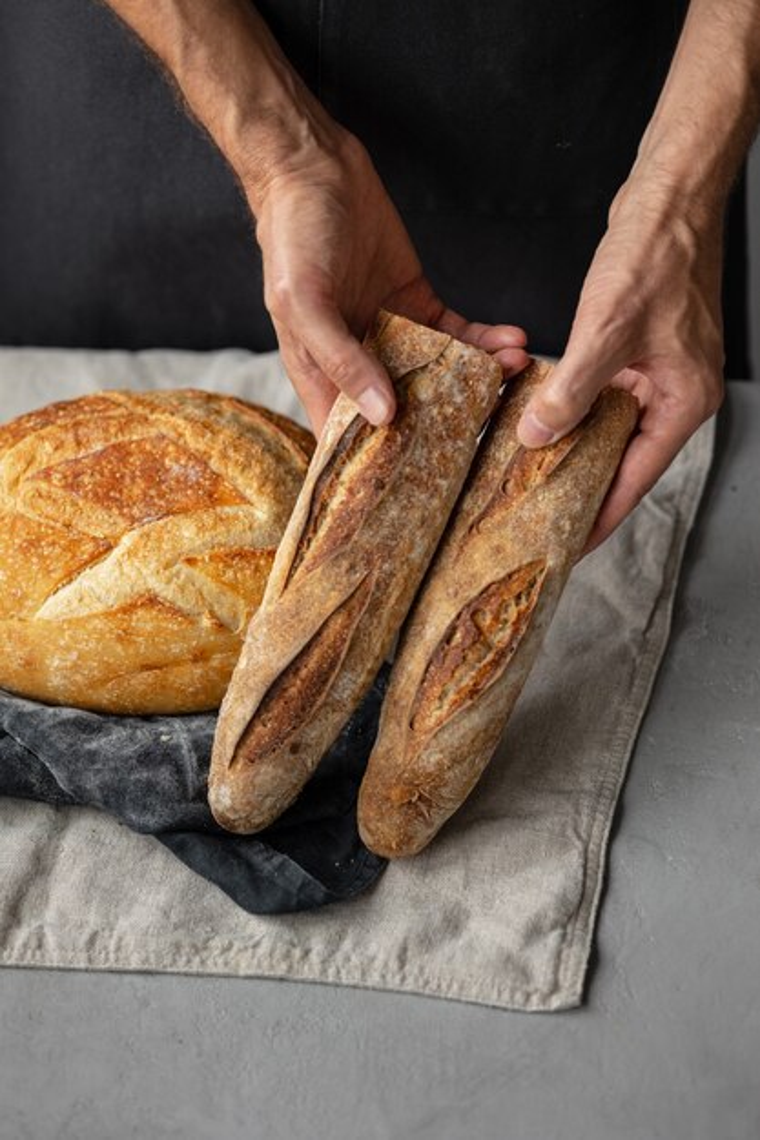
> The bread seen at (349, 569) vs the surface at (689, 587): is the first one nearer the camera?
Yep
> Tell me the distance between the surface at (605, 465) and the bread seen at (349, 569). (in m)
~0.148 metres
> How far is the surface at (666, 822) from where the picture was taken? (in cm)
Around 120.9 centimetres.
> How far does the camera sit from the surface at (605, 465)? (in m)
About 1.195 metres from the camera.
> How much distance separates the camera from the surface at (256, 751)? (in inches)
45.0 inches or so.
